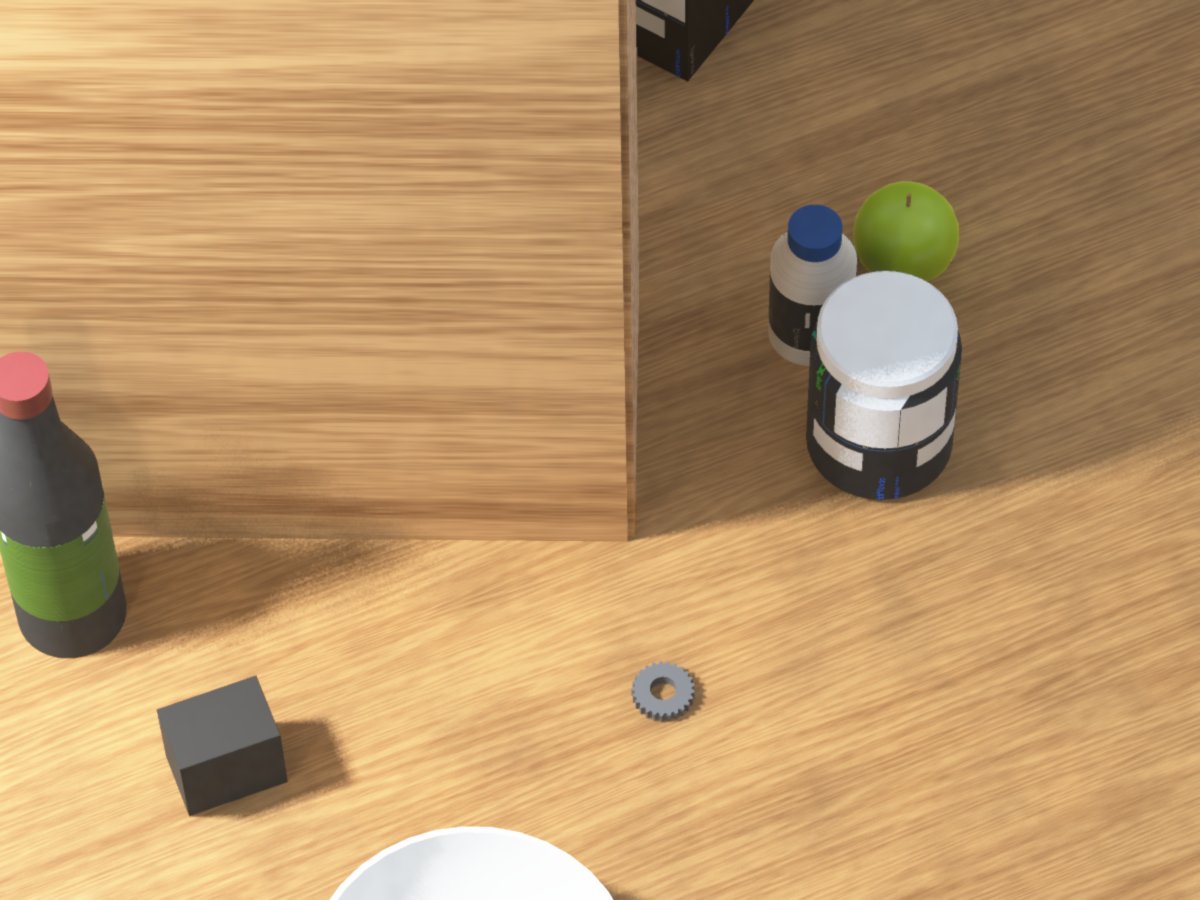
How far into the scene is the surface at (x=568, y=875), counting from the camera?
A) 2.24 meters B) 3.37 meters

A

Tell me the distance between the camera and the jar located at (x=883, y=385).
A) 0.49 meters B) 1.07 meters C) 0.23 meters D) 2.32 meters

D

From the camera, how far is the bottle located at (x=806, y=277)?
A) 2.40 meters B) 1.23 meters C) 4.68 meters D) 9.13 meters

A

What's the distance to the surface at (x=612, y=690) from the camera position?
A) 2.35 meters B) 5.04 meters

A

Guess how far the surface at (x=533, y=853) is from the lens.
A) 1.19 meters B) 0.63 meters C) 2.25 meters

C

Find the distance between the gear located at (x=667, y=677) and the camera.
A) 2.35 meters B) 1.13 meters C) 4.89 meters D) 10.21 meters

A

